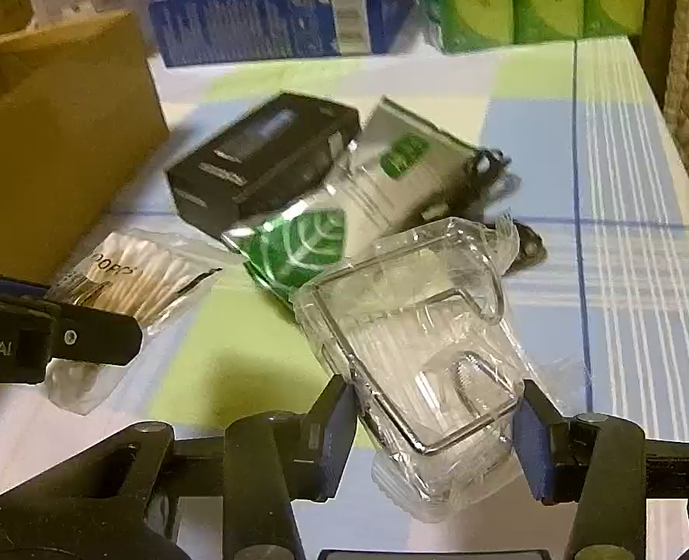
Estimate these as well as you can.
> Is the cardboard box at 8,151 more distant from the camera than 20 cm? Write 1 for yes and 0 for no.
1
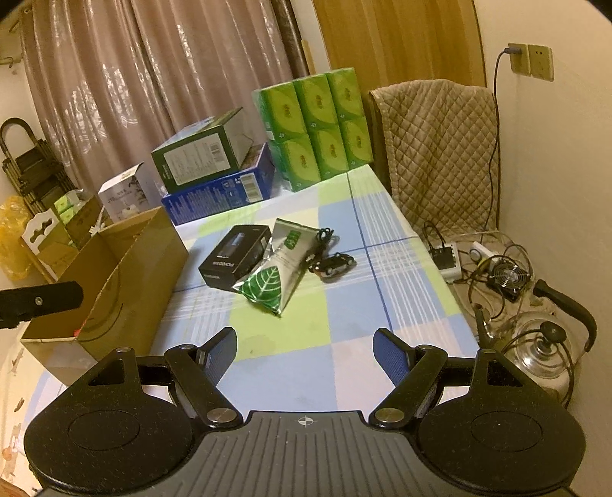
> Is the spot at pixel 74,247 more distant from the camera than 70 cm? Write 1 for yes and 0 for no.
1
